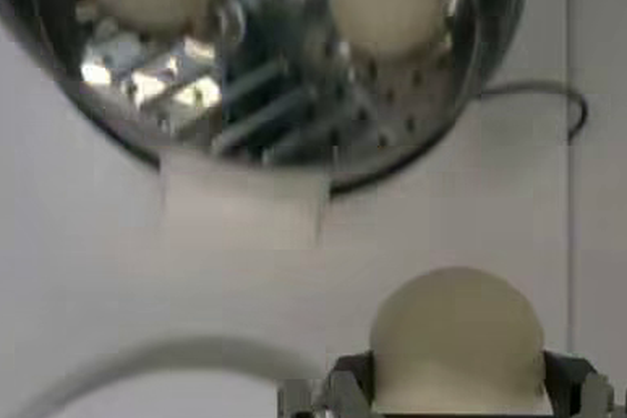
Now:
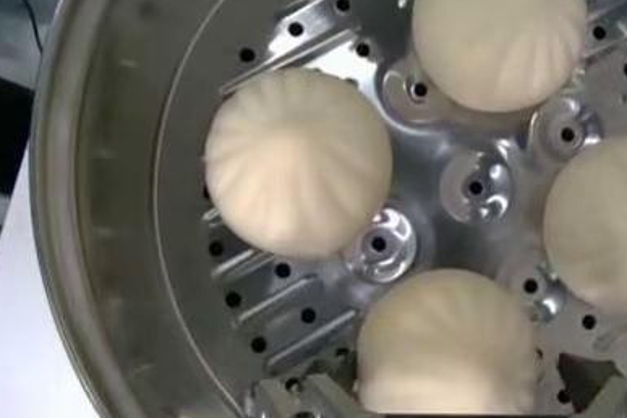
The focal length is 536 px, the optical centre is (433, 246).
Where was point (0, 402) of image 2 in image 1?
out of view
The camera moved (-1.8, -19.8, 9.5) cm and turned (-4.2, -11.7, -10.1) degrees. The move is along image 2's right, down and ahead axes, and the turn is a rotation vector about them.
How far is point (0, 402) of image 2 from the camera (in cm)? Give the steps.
In image 1: out of view, so can't triangulate
Depth ~ 36.3 cm
